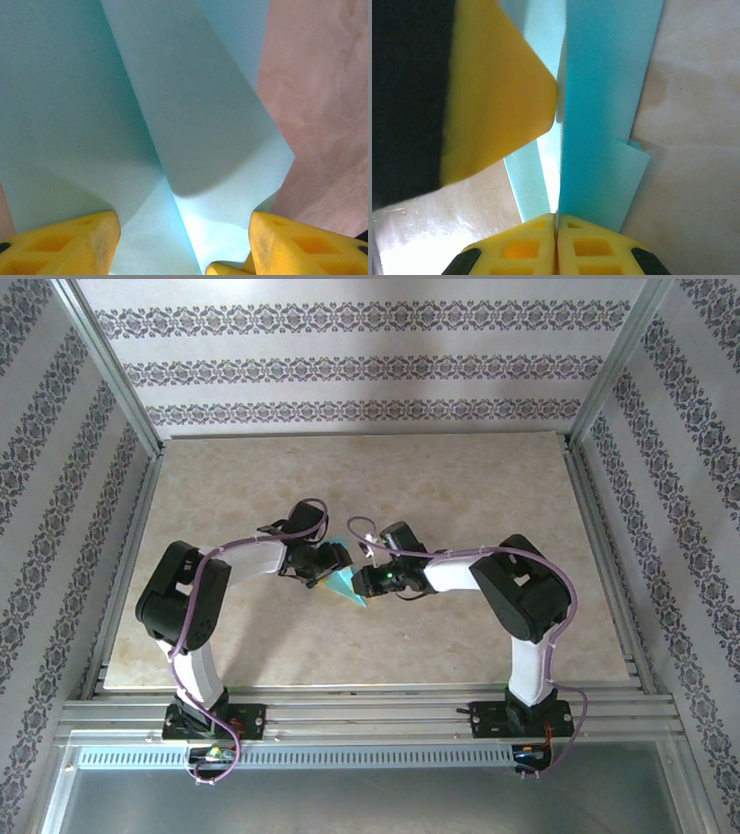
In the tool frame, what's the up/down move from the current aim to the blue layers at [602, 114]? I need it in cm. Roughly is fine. up by 4
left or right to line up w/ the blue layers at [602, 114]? right
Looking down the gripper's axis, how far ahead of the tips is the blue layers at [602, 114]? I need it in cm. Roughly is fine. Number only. 1
